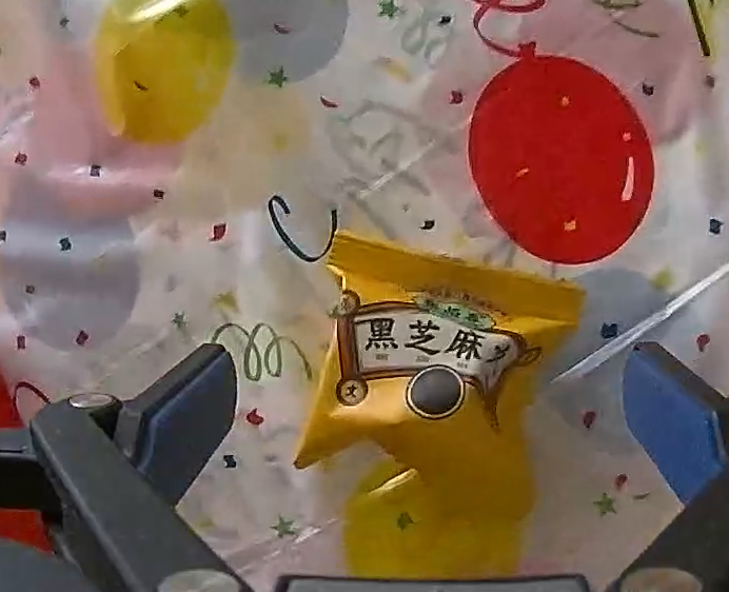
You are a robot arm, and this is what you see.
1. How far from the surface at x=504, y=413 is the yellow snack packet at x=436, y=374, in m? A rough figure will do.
0.02 m
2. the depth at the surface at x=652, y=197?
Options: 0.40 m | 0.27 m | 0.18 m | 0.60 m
0.18 m
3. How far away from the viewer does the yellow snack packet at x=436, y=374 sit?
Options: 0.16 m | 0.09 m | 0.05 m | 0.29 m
0.16 m
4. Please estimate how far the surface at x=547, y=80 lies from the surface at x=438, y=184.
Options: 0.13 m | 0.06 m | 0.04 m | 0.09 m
0.04 m
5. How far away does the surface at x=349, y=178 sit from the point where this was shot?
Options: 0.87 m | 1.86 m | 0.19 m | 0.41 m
0.19 m
